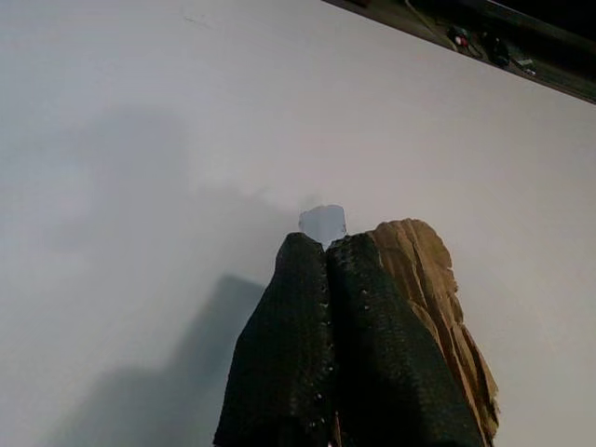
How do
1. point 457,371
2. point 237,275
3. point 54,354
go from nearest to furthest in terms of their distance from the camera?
point 457,371
point 54,354
point 237,275

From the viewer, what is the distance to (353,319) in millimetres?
66

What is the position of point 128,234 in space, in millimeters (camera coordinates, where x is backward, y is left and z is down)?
(-177, 80, 6)

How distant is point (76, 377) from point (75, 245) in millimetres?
59

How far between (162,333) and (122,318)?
0.056ft

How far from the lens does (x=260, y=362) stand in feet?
0.195

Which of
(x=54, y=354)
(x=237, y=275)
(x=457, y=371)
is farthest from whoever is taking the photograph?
(x=237, y=275)

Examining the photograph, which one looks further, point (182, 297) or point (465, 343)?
point (182, 297)

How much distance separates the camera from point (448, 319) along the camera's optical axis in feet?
0.384

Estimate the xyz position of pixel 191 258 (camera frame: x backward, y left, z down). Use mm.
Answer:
(-178, 50, 18)

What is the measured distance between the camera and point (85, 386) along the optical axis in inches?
5.11

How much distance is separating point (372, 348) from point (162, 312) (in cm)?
11.9

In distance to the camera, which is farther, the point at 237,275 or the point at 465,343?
the point at 237,275

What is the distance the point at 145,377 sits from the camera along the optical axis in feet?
0.449

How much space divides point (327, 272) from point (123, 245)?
0.413ft

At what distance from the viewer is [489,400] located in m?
0.103

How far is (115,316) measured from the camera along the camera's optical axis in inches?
5.87

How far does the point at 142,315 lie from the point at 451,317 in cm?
11.7

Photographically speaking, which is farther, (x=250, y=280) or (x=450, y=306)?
(x=250, y=280)

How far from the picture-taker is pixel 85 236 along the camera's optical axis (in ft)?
0.554

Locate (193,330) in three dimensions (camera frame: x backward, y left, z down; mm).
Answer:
(-155, 43, 45)

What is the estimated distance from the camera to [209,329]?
0.518 ft

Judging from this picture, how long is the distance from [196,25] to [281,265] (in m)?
0.337
